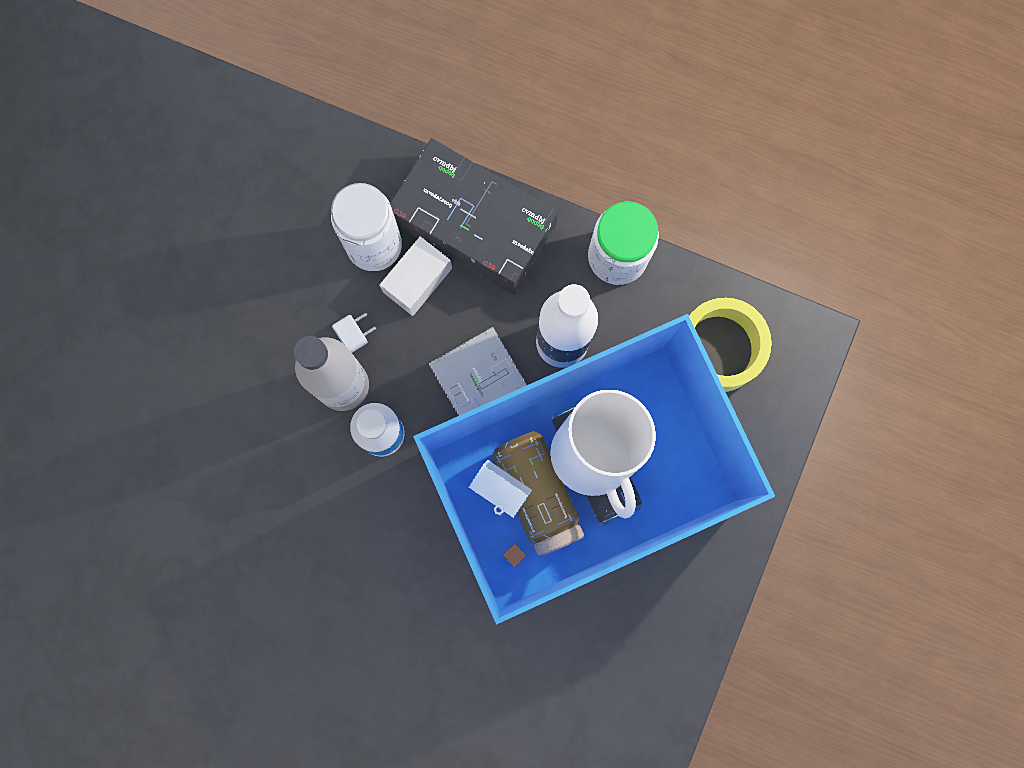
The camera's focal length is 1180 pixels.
### Which is farther out, the bottle near (330, 372) or the spot at (606, 336)?
spot at (606, 336)

### I'd like the distance from the camera to the block near (514, 555). Measure in metres.
1.30

### Quick one: depth of the jar near (546, 497)? Measure in metres.
1.27

### How much distance lies between the spot at (479, 209) and the block near (514, 555), point to point? Measure in metres.
0.38

### Which one is farther, camera-wise: the spot at (583, 500) or the spot at (713, 111)?
spot at (713, 111)

### What's nearer the camera in this picture, the spot at (417, 560) or the spot at (993, 486)?
spot at (417, 560)

